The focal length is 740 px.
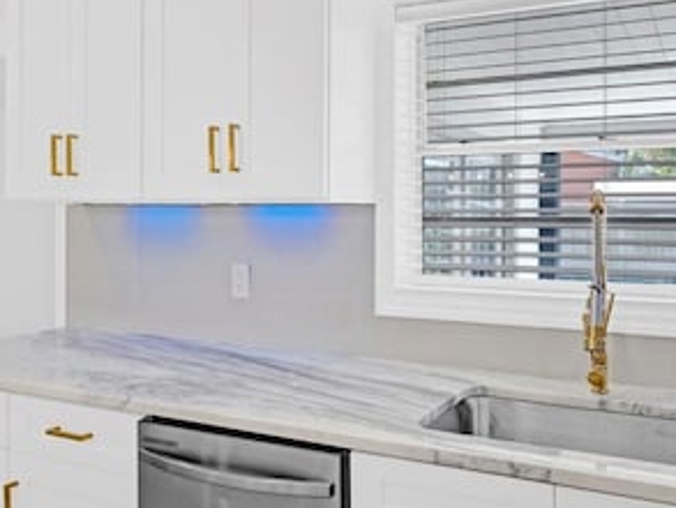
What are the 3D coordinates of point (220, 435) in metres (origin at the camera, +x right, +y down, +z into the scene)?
(-0.28, 0.44, 1.89)

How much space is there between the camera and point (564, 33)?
7.20 feet

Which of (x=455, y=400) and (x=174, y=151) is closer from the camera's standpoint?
(x=455, y=400)

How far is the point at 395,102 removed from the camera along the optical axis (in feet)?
7.82

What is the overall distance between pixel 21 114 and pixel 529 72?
179 centimetres

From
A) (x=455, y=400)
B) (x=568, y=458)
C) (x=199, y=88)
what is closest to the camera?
(x=568, y=458)

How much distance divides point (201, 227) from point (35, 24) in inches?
35.8

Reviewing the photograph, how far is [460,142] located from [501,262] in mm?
419

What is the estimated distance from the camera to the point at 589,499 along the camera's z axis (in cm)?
141

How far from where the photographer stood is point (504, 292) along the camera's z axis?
2278mm

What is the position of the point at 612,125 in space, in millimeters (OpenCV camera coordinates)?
(829, -386, 2129)

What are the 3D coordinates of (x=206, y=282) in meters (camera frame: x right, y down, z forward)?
(-0.47, 0.10, 2.79)

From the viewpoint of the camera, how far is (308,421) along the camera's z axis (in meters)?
1.77

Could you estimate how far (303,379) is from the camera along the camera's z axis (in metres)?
2.18

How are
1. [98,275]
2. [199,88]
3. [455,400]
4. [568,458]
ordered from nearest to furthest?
[568,458] < [455,400] < [199,88] < [98,275]

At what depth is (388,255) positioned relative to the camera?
7.90 feet

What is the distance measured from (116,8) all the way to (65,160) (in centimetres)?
54

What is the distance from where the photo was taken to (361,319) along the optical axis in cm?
246

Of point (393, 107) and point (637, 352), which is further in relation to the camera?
point (393, 107)

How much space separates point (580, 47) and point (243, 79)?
1030mm

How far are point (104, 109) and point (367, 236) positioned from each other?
973mm

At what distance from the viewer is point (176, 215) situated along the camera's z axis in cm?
286
